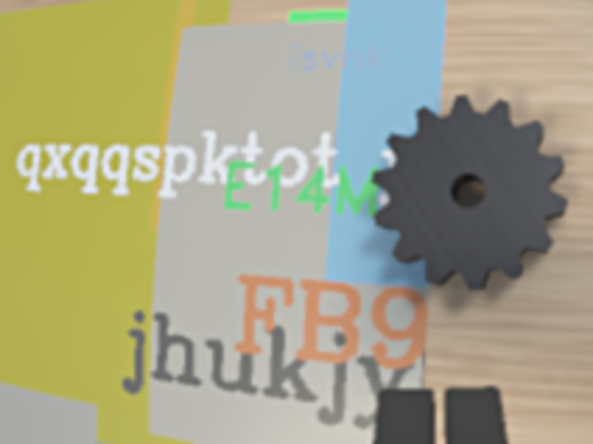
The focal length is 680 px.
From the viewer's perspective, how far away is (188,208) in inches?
6.91

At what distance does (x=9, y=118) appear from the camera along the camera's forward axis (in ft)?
0.659

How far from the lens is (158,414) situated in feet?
0.570

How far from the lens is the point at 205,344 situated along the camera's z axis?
171 millimetres

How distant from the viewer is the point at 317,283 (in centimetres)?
16.2

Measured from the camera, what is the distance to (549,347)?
0.467ft
